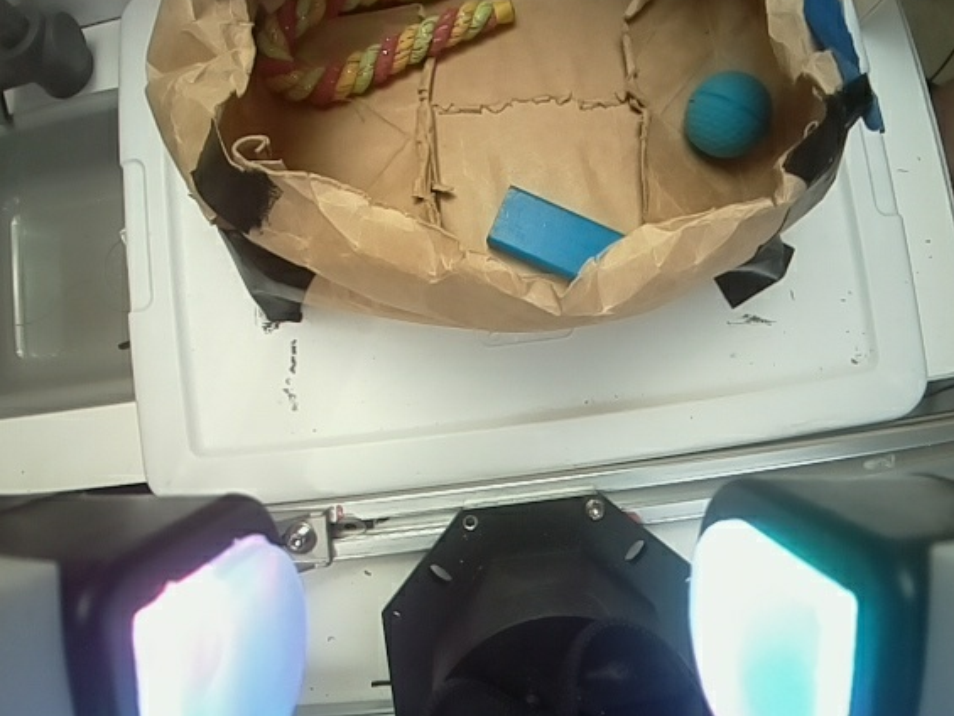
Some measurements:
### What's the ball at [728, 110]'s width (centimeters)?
3.7 centimeters

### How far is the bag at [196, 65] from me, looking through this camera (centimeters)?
19.1 centimeters

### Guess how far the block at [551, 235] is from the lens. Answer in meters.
0.270 meters

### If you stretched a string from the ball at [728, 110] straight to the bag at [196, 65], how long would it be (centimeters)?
22.5 centimeters

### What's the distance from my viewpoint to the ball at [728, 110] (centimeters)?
25.2 centimeters

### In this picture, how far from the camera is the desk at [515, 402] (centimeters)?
28.0 centimeters

